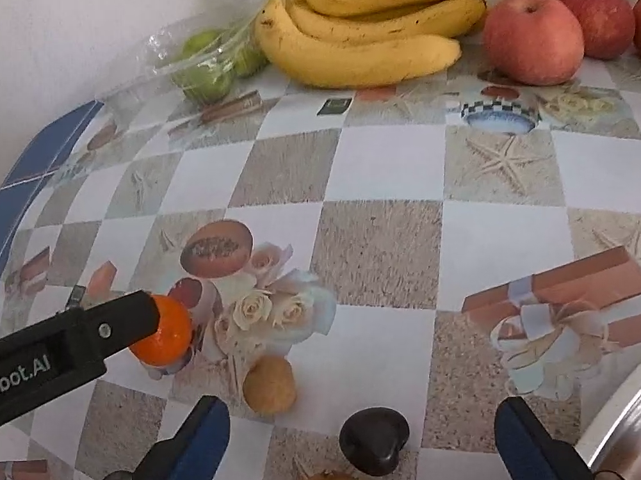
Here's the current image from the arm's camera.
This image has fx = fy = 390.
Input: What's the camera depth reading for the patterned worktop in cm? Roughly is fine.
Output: 20 centimetres
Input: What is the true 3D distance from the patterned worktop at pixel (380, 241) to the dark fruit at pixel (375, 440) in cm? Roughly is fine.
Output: 10 centimetres
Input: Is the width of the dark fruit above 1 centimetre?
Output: yes
